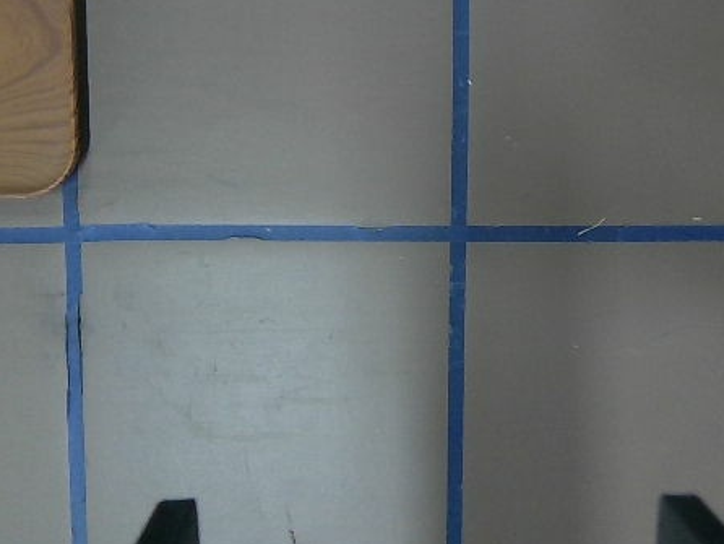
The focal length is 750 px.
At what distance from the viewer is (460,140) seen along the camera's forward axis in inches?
17.94

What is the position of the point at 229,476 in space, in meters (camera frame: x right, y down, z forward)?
(-0.084, 0.130, 0.485)

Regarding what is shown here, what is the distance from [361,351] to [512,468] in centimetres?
12.1

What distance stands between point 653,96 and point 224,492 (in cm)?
36.3

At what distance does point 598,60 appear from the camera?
0.447m

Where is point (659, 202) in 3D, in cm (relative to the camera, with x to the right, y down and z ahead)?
(18.2, -4.3, 45.6)

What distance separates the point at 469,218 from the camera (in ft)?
1.513

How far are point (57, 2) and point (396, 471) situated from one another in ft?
1.172

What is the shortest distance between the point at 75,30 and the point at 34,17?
0.087 ft

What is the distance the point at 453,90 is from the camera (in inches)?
17.81

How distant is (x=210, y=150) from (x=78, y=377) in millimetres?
167

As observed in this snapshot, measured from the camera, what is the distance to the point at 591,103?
1.478 feet

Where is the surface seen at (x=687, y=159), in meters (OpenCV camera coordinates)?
(0.198, -0.068, 0.452)

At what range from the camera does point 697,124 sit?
450 millimetres

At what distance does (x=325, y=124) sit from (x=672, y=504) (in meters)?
0.352

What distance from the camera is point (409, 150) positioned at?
0.458 m

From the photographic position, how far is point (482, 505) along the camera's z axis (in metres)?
0.482

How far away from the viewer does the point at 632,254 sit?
1.509 feet

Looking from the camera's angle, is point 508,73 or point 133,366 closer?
point 508,73
